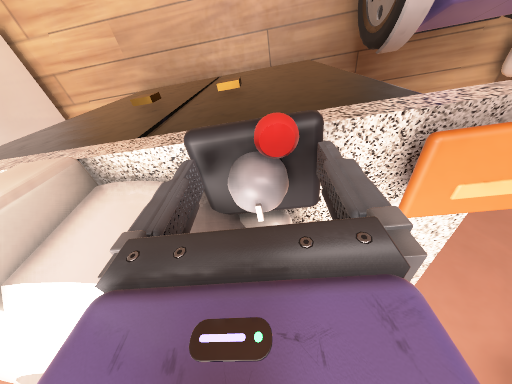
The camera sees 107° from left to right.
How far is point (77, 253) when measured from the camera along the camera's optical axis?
150 mm

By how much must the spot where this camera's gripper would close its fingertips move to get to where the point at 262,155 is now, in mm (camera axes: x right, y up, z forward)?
(5, 9, 2)

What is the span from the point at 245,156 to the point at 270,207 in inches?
1.87

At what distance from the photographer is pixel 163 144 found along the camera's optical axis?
0.201 m

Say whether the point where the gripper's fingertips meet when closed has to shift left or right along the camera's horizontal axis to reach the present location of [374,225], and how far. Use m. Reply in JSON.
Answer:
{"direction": "right", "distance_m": 0.038}

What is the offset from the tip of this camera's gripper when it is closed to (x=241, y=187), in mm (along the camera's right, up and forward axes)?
(-12, -17, -6)

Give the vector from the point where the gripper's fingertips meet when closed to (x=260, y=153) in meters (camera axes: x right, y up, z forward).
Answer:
(0.003, 0.011, 0.004)

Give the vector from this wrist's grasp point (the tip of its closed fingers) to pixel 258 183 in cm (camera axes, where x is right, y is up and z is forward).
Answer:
(0.1, -1.4, -0.9)

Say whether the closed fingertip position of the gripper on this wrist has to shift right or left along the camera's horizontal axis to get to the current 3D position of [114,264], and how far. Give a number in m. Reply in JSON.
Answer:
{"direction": "left", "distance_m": 0.050}

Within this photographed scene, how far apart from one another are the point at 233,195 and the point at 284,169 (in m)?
0.048

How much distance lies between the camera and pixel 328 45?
2.580 ft

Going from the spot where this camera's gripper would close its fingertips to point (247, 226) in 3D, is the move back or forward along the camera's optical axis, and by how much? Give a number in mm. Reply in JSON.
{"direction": "forward", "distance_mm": 56}

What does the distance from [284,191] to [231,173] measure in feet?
0.153

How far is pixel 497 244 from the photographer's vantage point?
3.060 ft

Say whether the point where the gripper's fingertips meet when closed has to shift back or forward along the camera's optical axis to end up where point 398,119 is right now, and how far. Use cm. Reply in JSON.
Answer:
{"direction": "forward", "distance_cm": 2.4}

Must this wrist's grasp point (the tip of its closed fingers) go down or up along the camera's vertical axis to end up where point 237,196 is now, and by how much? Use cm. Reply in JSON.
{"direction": "down", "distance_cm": 2.4}

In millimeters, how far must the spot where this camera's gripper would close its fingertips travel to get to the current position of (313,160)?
51

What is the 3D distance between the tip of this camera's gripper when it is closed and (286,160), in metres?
0.030

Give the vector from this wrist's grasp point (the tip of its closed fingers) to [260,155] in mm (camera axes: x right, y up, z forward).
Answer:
(3, 9, 2)

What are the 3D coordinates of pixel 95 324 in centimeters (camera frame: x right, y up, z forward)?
(-4.3, -3.5, 5.0)
